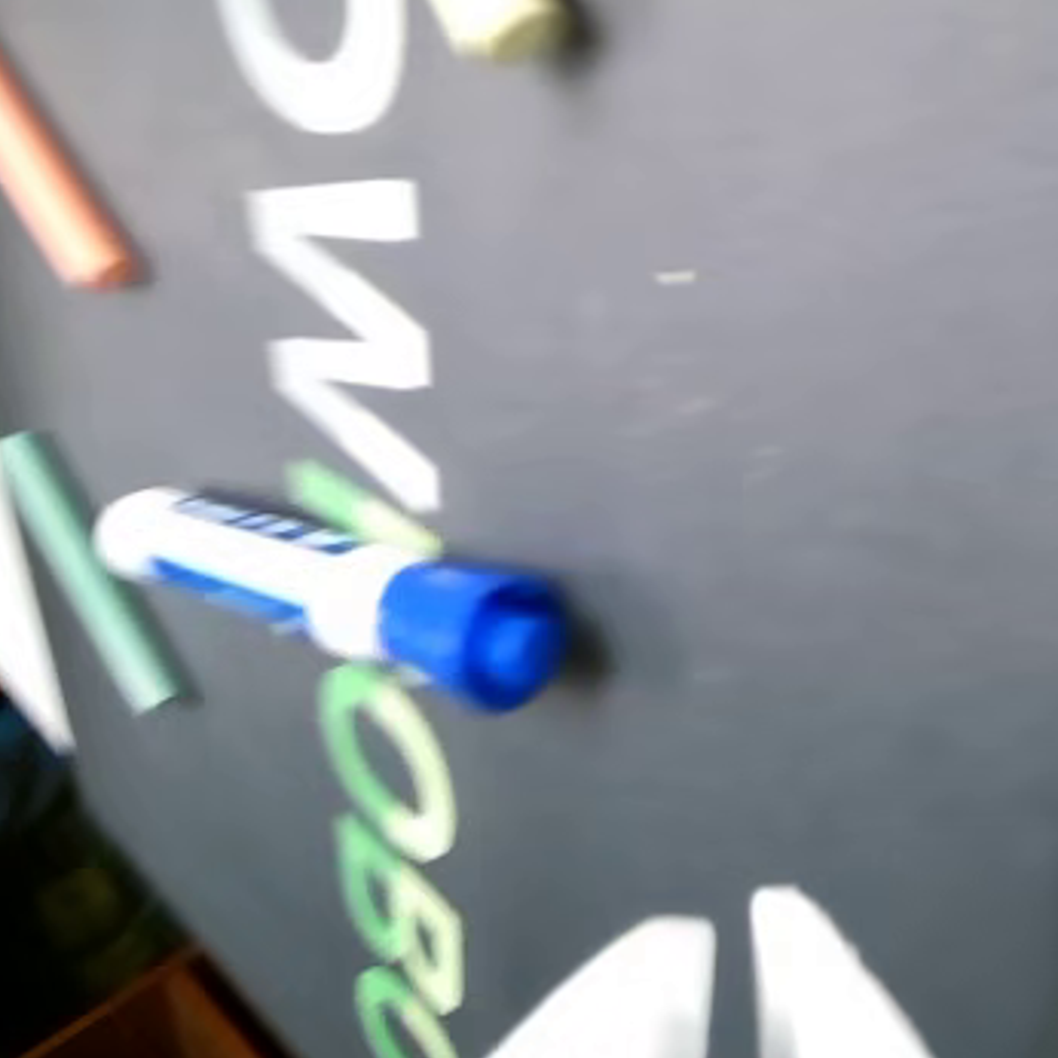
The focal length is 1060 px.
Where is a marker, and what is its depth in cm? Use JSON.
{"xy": [481, 628], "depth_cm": 13.5}
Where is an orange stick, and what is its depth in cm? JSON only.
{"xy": [71, 230], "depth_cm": 20.0}
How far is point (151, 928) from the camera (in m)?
2.015
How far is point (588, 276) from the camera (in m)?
0.120
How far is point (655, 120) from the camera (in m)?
0.106
